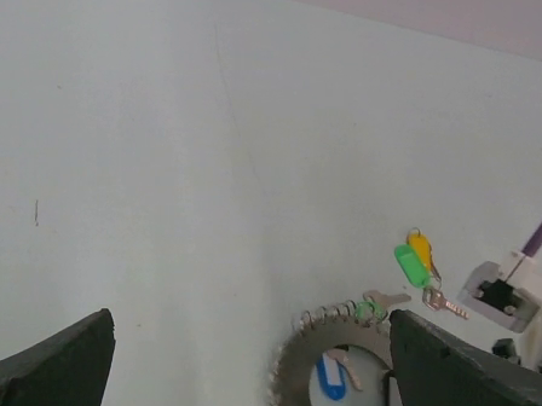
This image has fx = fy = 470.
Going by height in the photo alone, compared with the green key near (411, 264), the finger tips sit lower.
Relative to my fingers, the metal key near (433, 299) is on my right.
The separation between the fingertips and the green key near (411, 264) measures 35 cm.
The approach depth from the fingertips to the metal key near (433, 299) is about 18 cm.
